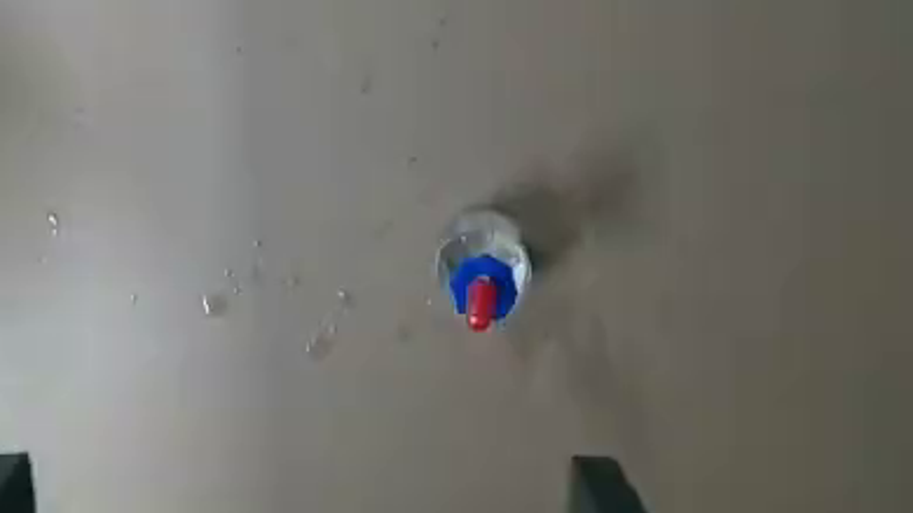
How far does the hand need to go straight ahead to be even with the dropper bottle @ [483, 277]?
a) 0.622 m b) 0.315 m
b)
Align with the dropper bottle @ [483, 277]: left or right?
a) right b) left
a)
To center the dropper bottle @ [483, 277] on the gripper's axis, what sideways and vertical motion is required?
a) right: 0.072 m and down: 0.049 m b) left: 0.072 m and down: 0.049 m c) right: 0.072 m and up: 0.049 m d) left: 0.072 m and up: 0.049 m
a)
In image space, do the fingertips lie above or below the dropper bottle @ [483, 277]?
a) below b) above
a)
